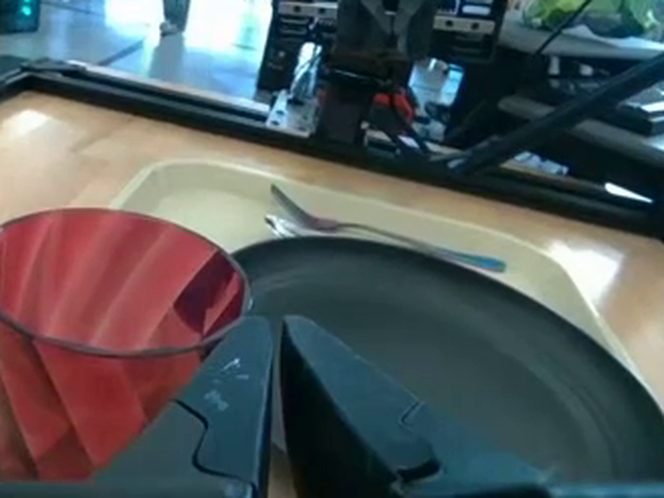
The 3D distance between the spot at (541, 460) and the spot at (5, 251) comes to 28 cm.
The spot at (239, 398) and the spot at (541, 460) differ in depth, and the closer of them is the spot at (239, 398).
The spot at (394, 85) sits 75 cm from the camera.
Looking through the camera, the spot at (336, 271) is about 43 cm away.
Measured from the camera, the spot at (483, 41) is 57 cm away.
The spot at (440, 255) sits 57 cm from the camera.
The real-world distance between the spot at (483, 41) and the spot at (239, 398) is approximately 55 cm.
